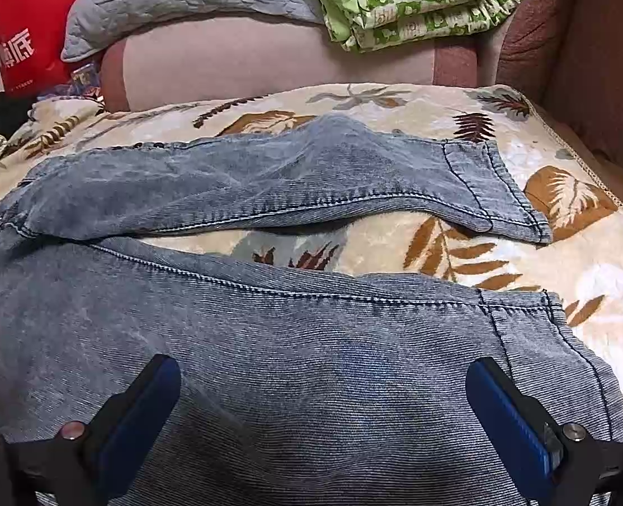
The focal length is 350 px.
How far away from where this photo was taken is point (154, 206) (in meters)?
0.272

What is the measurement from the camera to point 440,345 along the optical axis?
0.171 m

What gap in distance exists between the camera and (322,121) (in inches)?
13.18

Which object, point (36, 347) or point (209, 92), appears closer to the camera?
point (36, 347)

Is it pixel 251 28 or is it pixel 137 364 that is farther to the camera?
pixel 251 28

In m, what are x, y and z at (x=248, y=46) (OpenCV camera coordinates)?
(-0.122, -0.390, 0.557)

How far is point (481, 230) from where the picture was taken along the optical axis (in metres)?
0.243

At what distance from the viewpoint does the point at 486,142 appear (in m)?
0.374

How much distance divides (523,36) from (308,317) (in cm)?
67.9

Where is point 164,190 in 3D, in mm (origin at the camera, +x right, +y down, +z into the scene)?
(-127, -54, 276)

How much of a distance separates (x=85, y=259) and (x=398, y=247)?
257 mm

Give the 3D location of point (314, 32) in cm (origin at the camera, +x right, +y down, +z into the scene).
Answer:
(0.3, -40.4, 53.6)

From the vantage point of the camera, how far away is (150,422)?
82 millimetres

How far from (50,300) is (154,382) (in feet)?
0.684

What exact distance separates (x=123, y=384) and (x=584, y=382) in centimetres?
25.7

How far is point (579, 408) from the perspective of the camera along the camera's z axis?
0.398 feet

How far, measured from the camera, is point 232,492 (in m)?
0.122

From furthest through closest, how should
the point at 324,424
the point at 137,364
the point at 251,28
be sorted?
the point at 251,28 > the point at 137,364 > the point at 324,424

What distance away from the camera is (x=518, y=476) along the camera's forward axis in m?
0.063

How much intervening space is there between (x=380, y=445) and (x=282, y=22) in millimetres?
658

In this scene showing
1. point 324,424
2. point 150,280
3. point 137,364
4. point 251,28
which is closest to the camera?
point 324,424

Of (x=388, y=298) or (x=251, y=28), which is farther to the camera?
(x=251, y=28)

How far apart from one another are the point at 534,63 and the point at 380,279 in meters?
0.646
